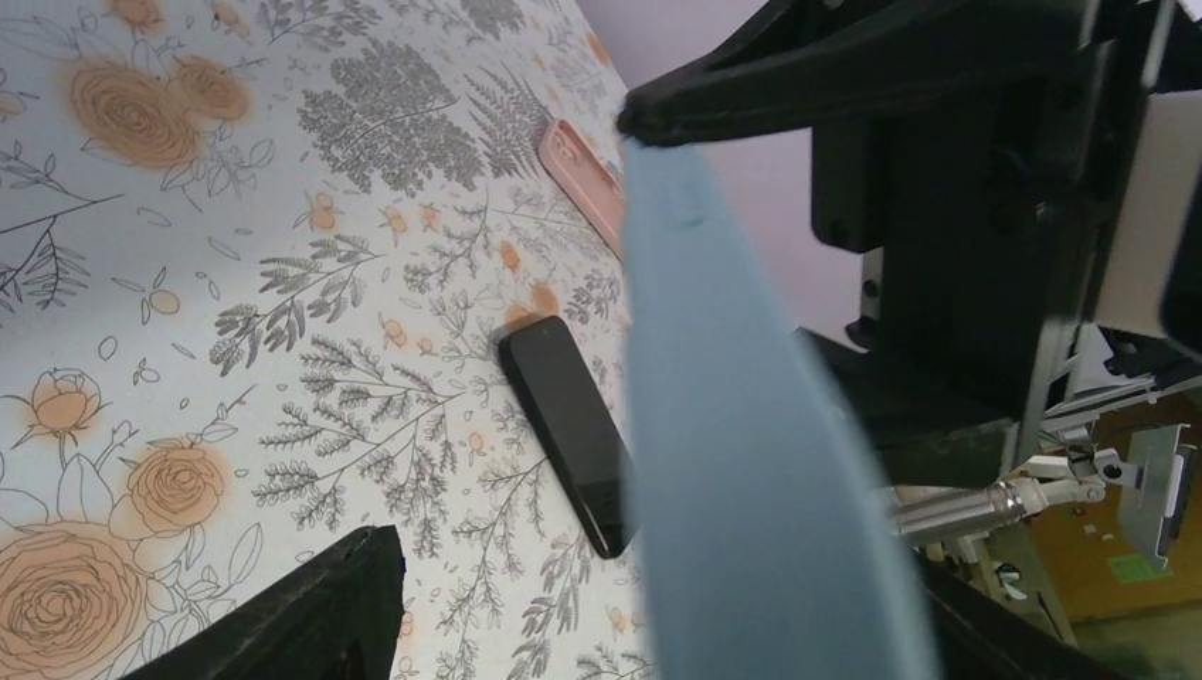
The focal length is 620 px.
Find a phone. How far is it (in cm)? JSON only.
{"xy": [545, 367], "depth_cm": 37.4}
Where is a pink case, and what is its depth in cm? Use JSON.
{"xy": [573, 166], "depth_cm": 54.4}
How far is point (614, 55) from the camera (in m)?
0.811
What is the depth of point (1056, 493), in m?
0.910
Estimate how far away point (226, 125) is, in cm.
26.3
